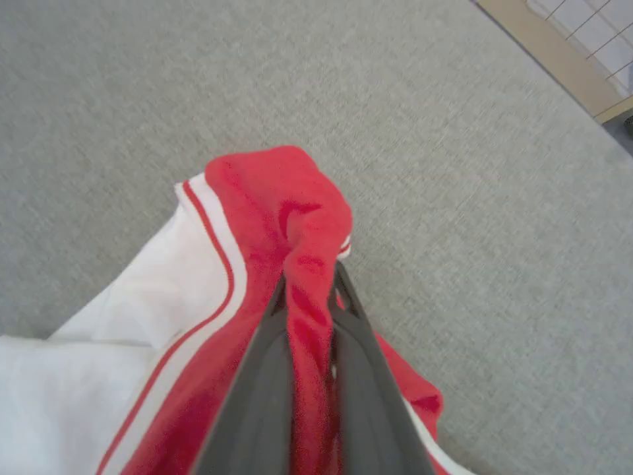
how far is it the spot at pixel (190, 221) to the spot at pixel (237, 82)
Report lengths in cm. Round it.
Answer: 7
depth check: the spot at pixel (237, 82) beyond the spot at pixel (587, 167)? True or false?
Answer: false
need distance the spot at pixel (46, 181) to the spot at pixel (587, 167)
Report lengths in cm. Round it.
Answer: 27
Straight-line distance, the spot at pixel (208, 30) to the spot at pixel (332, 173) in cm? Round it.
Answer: 9
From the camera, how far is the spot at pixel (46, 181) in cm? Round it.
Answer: 13
